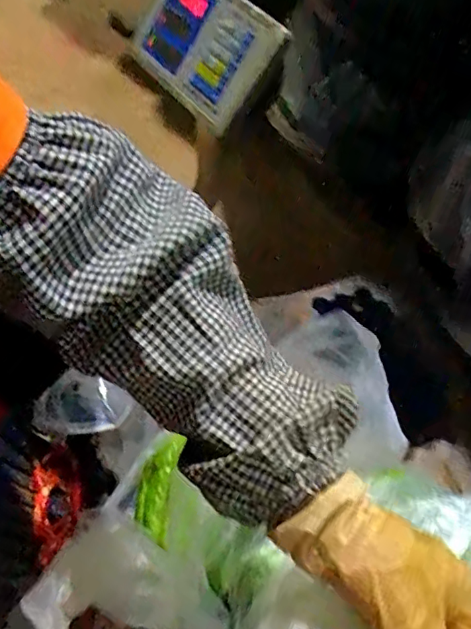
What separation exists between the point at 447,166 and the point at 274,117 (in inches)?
24.58

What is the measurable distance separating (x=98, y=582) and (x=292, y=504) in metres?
0.222

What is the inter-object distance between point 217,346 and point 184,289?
0.118ft

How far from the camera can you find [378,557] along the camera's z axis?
0.831 ft

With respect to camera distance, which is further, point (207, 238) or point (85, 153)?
point (207, 238)

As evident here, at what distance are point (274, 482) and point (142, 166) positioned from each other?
189 mm

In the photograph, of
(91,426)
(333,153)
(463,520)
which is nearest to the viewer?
(463,520)

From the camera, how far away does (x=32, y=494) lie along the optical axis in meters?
0.662

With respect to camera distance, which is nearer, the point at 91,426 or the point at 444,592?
the point at 444,592

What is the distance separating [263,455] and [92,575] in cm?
23.7

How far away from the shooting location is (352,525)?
25.8 centimetres

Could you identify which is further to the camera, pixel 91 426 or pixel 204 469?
pixel 91 426

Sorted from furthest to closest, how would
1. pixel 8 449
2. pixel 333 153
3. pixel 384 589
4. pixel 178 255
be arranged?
pixel 333 153 → pixel 8 449 → pixel 178 255 → pixel 384 589

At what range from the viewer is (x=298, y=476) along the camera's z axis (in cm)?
26.6

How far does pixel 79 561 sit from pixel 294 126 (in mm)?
705

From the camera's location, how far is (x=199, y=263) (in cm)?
29.0

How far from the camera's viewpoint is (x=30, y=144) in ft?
0.816

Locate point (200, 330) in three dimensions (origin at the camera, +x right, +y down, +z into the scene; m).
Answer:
(-0.019, 0.008, 0.280)

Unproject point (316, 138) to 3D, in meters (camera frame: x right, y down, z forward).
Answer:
(0.127, -0.277, 0.801)

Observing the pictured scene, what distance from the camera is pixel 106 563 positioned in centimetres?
41.7

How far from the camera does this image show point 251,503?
11.07 inches

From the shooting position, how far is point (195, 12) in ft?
2.220

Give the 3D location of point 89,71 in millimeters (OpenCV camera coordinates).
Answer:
(-384, -641, 1354)
